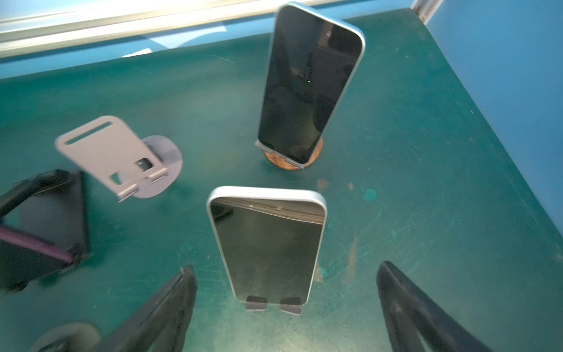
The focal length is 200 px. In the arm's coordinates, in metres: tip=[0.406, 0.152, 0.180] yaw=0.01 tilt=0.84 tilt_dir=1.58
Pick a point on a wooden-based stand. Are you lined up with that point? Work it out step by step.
Wooden-based stand: at (274, 162)
Where the gripper would land, going straight down: (280, 264)
Gap right in the picture ≈ -0.008 m
Gap up in the picture ≈ 0.114 m
Picture right, in the arm's axes = (cos(yaw), sin(yaw)) = (cos(0.01), sin(0.01)) = (1.000, 0.010)
Picture up, in the arm's axes = (-sin(yaw), cos(yaw)) = (-0.010, 1.000)
Move = gap right · picture right + gap up · picture up = -0.008 · (1.000, 0.010) + 0.114 · (-0.010, 1.000) = (-0.009, 0.114) m
New position = tip + move = (0.406, 0.152) + (-0.009, 0.114) = (0.397, 0.266) m
Length of the move = √((-0.009)² + 0.114²) = 0.114 m
Lined up (within 0.02 m)? 0.114 ≥ 0.02, so no
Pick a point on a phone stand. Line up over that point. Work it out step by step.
Phone stand: at (256, 304)
Where the gripper would land, going straight down: (280, 264)
Gap right in the picture ≈ -0.023 m
Gap up in the picture ≈ -0.039 m
Picture right, in the arm's axes = (cos(yaw), sin(yaw)) = (cos(0.01), sin(0.01)) = (1.000, 0.010)
Picture up, in the arm's axes = (-sin(yaw), cos(yaw)) = (-0.010, 1.000)
Move = gap right · picture right + gap up · picture up = -0.023 · (1.000, 0.010) + (-0.039) · (-0.010, 1.000) = (-0.023, -0.039) m
New position = tip + move = (0.406, 0.152) + (-0.023, -0.039) = (0.383, 0.113) m
Length of the move = √((-0.023)² + (-0.039)²) = 0.045 m
Lined up before the move (within 0.02 m)? 0.045 ≥ 0.02, so no
